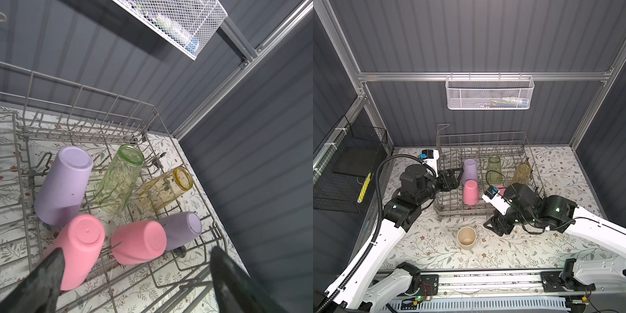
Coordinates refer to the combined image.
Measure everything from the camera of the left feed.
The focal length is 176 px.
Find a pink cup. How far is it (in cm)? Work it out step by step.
Location: (81, 252)
Endpoints: (56, 239), (94, 264)
Apparent size = √((94 − 56)² + (264 − 239)²) = 45 px
Real size ≈ 6.9 cm
Depth = focal length × real size ÷ apparent size = 176 × 6.9 ÷ 45 = 27.0 cm
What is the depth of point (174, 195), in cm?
43.1
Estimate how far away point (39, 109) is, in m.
0.523
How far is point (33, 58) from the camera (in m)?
0.440
